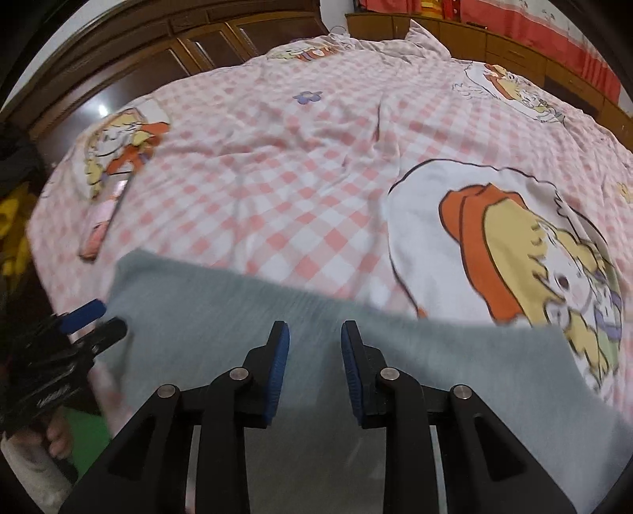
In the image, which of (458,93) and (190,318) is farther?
(458,93)

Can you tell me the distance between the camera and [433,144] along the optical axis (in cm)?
26.3

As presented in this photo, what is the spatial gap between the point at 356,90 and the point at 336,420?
0.461 metres

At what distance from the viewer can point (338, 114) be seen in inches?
12.28

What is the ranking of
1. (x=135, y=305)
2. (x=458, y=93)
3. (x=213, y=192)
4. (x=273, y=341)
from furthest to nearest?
(x=458, y=93), (x=213, y=192), (x=135, y=305), (x=273, y=341)

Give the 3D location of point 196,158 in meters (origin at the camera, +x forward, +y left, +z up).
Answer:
(0.313, 0.183, 0.162)

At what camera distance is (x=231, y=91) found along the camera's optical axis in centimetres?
41.8

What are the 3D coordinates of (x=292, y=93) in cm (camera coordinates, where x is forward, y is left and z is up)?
(36.1, 4.6, 31.3)

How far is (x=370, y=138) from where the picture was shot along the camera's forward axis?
0.274 metres

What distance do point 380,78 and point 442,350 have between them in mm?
543

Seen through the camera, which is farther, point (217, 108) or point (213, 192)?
point (217, 108)

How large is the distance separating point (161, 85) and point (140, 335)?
2.768ft

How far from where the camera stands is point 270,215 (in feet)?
0.740

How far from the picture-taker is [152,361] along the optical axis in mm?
147

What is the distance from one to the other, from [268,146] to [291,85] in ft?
0.696

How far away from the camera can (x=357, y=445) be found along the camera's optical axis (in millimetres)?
104

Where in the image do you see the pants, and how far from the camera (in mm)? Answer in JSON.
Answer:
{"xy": [317, 336], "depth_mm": 141}

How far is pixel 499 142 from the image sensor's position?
240 mm
